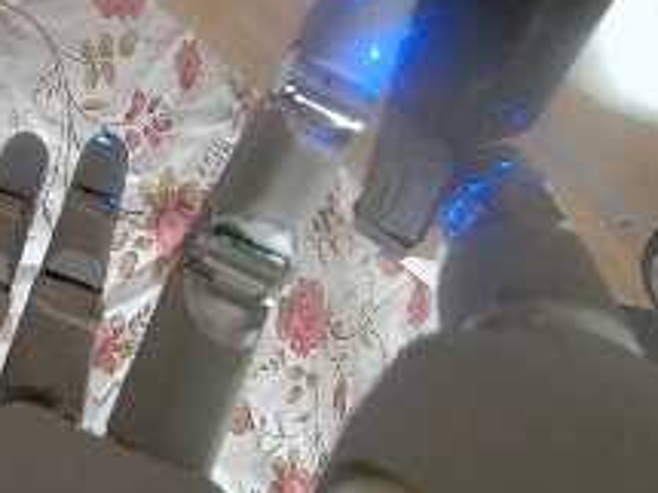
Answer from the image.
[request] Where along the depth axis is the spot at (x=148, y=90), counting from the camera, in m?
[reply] 0.608 metres
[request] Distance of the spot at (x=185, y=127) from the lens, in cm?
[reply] 64.0 centimetres
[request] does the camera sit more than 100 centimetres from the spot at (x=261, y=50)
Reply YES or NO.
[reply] NO
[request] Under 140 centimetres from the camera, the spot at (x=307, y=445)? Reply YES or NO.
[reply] YES
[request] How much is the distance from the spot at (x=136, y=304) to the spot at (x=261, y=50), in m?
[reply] 0.241 metres
